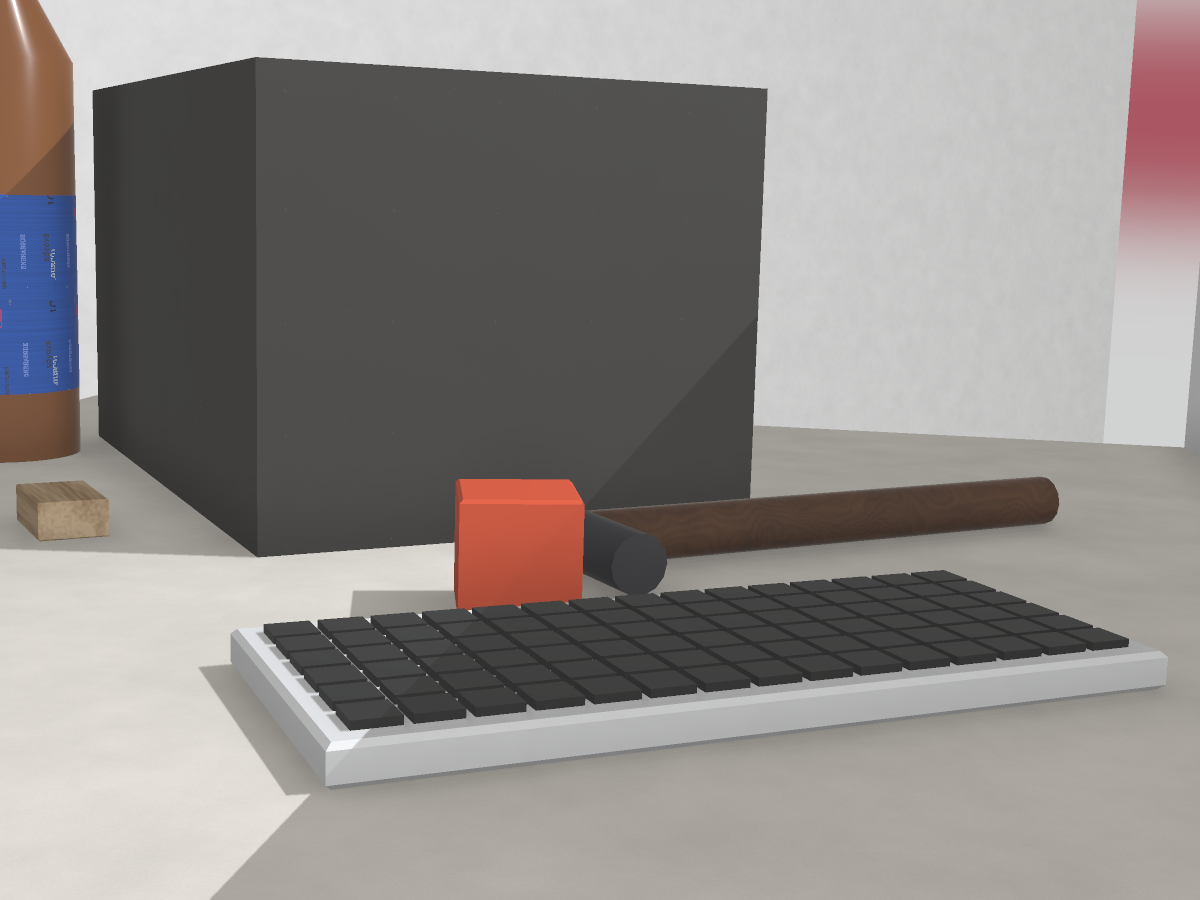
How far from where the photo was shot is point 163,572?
71.8cm

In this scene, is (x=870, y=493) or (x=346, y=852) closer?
(x=346, y=852)

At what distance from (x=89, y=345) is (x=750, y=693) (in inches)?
135.95

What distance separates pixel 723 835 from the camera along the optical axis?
1.453 ft

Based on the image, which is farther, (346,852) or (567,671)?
(567,671)

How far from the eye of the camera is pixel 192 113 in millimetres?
821

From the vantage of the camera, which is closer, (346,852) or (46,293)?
(346,852)

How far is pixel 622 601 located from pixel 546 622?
4.2 centimetres

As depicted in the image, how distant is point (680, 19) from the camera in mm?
4576

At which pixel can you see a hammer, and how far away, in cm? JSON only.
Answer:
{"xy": [799, 523], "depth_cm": 78.8}

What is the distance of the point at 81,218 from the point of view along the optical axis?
3.696 meters

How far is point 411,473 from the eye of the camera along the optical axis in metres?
0.779

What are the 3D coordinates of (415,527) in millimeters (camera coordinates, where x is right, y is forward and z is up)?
(-87, 784, -36)

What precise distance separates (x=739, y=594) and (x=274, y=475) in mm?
233

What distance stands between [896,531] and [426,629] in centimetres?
32.1

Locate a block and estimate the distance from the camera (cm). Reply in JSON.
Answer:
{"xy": [62, 510], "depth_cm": 77.3}

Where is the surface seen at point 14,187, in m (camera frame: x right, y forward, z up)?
(-0.335, 0.954, 0.150)

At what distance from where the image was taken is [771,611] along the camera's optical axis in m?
0.612

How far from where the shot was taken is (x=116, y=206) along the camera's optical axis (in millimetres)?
999
